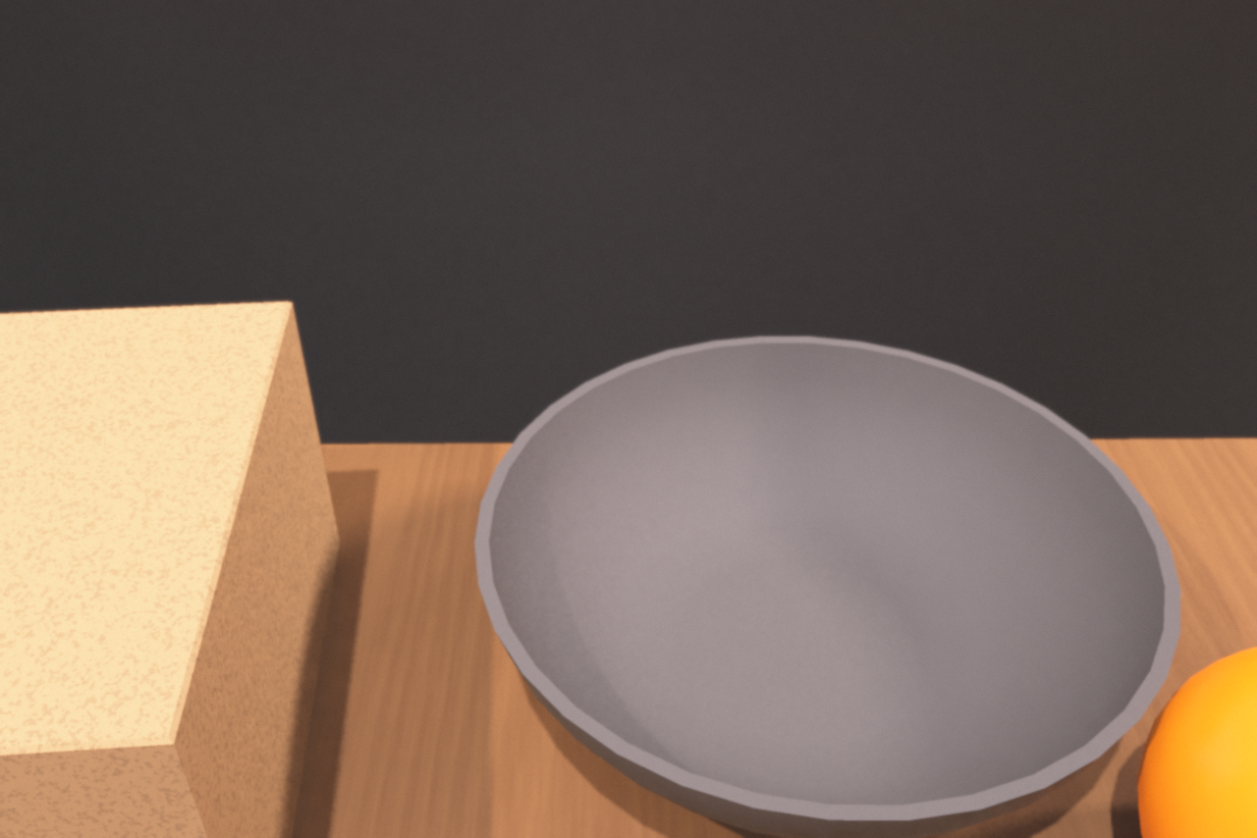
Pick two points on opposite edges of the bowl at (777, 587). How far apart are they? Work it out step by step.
Actual size ≈ 14.1 cm
Opposite edges: (479, 587), (1179, 587)
Size in the image = 1179 − 479 = 700 px
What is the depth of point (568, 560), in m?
0.28
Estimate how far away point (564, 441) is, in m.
0.29
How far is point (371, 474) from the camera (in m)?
0.34
